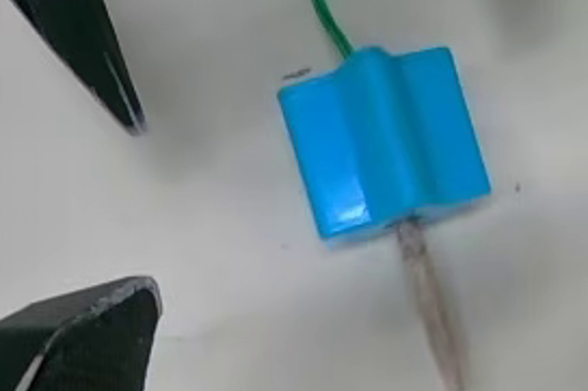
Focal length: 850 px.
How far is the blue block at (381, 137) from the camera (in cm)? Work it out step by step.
True size: about 3.2 cm
Edges: (300, 162), (465, 112)
Size in pixels = sqrt((465 - 300)^2 + (162 - 112)^2) = 172 px
Depth = focal length * true size / size in pixels = 850 * 3.2 / 172 = 15.8 cm
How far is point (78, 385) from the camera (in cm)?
7.7
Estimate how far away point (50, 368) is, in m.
0.071
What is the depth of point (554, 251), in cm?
16.9
